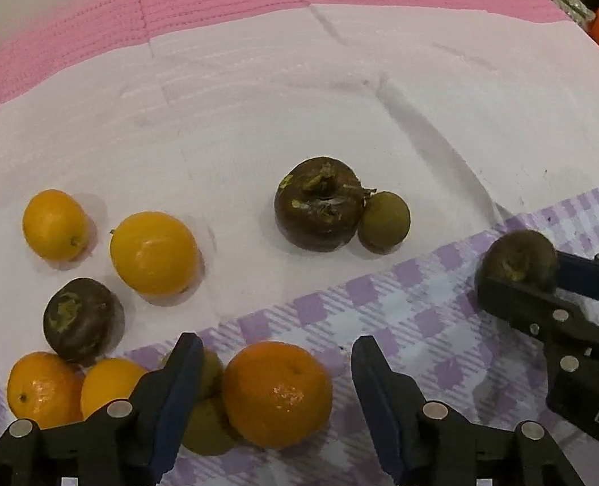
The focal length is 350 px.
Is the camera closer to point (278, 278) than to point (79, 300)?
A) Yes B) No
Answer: B
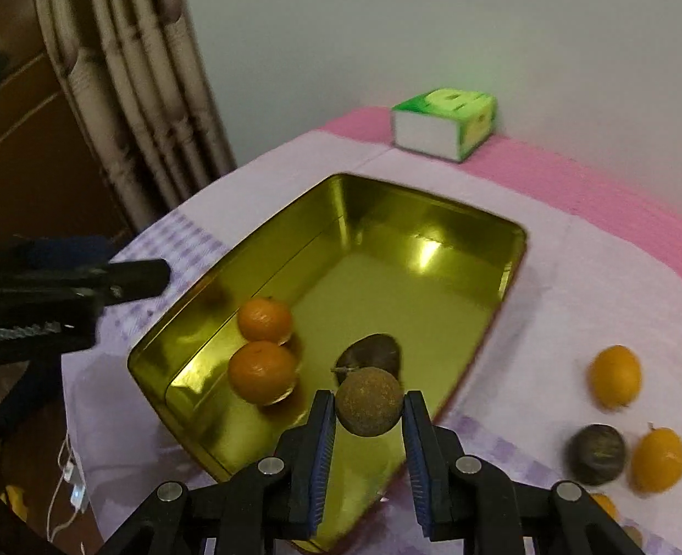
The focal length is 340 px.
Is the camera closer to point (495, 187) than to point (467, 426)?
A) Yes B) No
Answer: B
